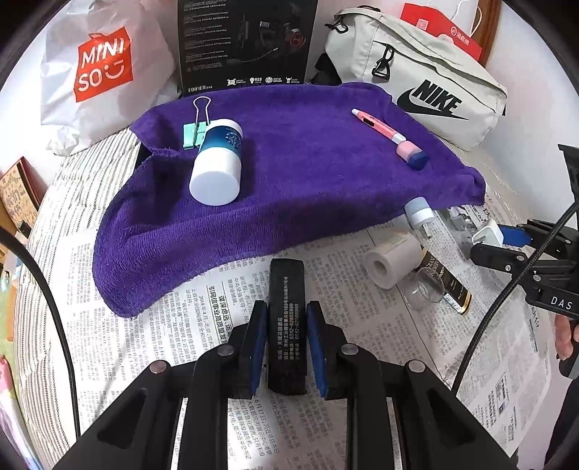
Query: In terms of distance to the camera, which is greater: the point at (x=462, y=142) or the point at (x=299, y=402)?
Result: The point at (x=462, y=142)
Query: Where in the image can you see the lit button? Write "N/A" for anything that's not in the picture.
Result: N/A
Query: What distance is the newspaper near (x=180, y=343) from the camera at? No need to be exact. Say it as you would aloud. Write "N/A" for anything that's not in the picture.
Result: Eleven centimetres
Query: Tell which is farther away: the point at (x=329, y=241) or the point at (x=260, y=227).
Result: The point at (x=329, y=241)
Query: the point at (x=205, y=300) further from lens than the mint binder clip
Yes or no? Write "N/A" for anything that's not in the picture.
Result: No
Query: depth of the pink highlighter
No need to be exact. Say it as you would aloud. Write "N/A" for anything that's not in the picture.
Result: Twenty-four centimetres
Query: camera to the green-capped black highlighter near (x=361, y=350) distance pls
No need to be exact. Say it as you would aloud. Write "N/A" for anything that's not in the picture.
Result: N/A
